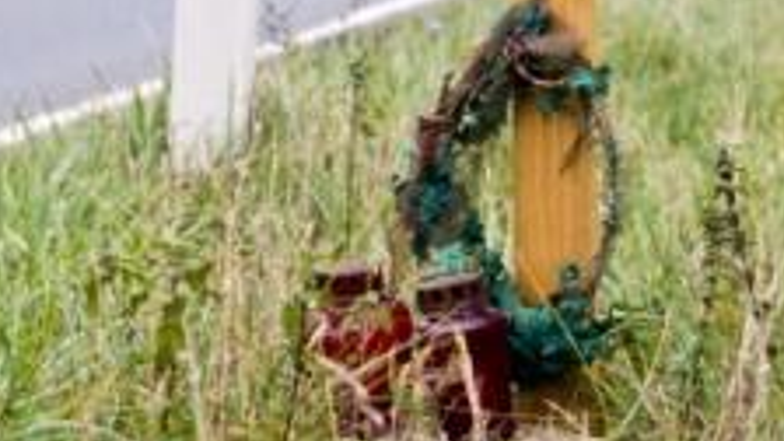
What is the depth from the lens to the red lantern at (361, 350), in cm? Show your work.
Opposite edges: (366, 265), (356, 434)
Actual span parallel to the image plane ≈ 20.6 cm
Apparent span = sqrt((366 - 356)^2 + (434 - 265)^2) = 169 px
Focal length ≈ 2230 px
Distance from the camera = focal length * actual span / apparent span = 2230 * 20.6 / 169 = 271.8 cm
